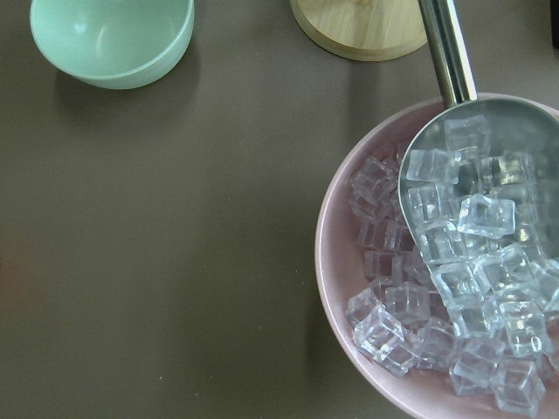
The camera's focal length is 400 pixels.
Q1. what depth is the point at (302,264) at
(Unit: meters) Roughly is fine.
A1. That's 0.33 meters.

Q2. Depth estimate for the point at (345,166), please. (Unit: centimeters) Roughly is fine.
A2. I'd say 24 centimeters.

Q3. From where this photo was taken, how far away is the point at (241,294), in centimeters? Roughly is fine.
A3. That's 33 centimeters.

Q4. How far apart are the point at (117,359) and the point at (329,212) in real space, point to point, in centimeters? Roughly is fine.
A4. Looks like 22 centimeters.

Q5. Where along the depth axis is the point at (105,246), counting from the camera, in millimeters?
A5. Close to 345 millimeters.

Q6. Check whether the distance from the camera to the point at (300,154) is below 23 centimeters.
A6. No.

